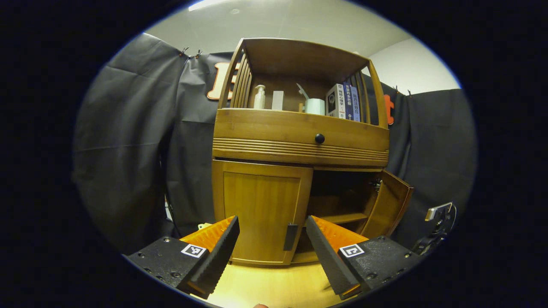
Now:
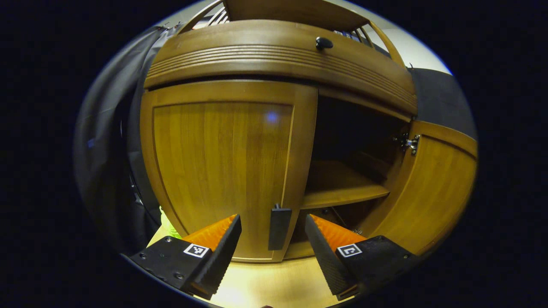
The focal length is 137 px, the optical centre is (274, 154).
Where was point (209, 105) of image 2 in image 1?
[259, 177]
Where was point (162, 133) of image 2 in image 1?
[228, 186]
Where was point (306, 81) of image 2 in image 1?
[307, 165]
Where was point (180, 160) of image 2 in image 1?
[239, 201]
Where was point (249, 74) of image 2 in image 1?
[279, 162]
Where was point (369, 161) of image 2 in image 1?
[356, 196]
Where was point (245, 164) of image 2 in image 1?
[276, 204]
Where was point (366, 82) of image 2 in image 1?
[343, 158]
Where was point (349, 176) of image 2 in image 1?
[339, 208]
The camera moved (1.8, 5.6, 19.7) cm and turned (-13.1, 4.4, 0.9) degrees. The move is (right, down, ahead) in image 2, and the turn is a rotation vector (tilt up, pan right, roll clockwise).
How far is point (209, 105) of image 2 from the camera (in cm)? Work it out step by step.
In image 1: (259, 177)
Lens distortion: too large to triangulate
Depth by eye ≈ 14.9 cm
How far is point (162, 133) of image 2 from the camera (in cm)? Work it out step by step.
In image 1: (228, 186)
Lens distortion: too large to triangulate
Depth by eye ≈ 15.1 cm
